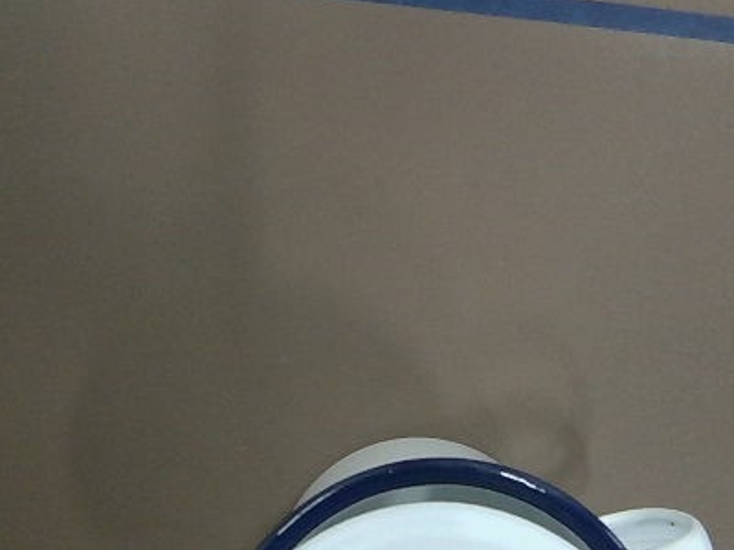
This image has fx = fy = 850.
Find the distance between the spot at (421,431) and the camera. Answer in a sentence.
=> It's roughly 30.1 cm from the lens.
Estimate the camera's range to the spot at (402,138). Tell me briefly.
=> Close to 30.8 cm.
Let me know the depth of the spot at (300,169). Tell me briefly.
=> 30.7 cm, roughly.
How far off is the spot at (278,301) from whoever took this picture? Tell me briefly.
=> Looks like 30.4 cm.
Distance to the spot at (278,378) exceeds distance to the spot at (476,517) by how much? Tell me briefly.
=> Roughly 13.5 cm farther from the camera.
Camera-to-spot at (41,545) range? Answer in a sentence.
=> It's about 29.7 cm away.
